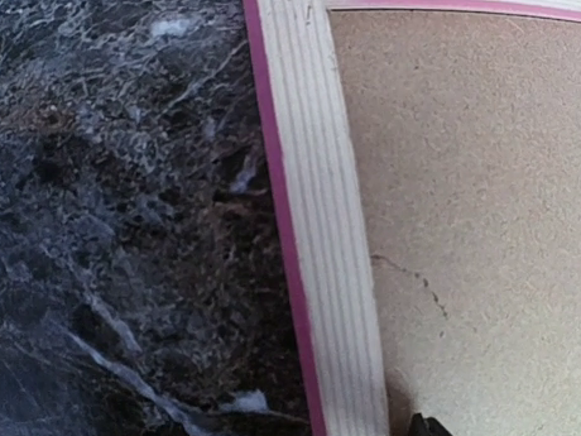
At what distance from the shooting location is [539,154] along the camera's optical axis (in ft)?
0.36

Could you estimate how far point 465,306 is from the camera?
4.20 inches

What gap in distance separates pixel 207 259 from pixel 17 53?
0.232ft

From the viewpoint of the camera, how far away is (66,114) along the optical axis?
0.09 meters

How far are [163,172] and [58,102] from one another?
0.103 ft

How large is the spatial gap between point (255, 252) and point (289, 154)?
0.084ft

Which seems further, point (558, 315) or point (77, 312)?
point (558, 315)

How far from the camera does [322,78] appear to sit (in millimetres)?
88

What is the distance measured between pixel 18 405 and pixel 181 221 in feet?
0.22

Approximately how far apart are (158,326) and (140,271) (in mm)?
14

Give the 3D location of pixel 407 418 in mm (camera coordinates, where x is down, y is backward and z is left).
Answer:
(53, -104, -31)

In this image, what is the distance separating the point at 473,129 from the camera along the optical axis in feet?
0.35

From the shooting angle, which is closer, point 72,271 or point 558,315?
point 72,271

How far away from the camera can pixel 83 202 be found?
92 millimetres

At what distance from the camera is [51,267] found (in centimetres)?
9.1

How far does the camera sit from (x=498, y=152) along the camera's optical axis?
0.355 ft

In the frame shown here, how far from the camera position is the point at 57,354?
0.09 metres

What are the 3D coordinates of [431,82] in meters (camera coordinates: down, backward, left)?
(-0.035, -0.104, -0.036)

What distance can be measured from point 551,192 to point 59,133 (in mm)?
133

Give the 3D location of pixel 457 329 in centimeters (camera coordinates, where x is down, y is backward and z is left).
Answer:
(2.9, -10.6, -4.4)
